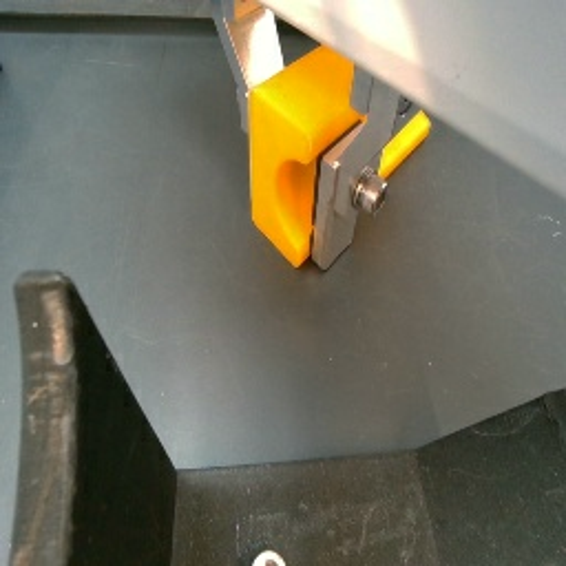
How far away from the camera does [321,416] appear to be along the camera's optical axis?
113 millimetres

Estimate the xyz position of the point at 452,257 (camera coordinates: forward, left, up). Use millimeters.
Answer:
(147, -75, 9)

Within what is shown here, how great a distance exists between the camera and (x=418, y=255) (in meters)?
0.15

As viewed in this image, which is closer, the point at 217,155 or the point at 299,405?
the point at 299,405

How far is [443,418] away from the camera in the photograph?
11.4 centimetres

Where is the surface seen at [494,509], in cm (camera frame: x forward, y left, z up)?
(8.4, -5.3, -4.1)

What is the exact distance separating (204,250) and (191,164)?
0.141 ft

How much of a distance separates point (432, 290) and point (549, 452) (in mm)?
66

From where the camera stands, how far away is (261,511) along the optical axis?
3.69 inches

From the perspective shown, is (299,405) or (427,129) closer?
(299,405)

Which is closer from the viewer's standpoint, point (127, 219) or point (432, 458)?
point (432, 458)

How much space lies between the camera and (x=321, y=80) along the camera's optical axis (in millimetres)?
119

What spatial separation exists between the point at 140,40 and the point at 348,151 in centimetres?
17.8

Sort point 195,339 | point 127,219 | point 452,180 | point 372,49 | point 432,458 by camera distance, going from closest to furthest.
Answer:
point 372,49, point 432,458, point 195,339, point 127,219, point 452,180

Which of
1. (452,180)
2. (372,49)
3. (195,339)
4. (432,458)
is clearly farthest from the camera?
(452,180)

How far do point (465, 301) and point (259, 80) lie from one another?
0.10m

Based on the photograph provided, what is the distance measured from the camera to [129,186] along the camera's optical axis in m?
0.16

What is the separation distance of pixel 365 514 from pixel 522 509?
0.121 ft

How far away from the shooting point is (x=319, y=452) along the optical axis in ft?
0.35

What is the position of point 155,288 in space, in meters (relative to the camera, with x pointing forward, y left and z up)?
(0.134, 0.047, -0.001)

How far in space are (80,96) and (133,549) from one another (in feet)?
0.63

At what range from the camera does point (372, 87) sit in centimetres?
9.9

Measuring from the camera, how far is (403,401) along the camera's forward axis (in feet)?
0.38
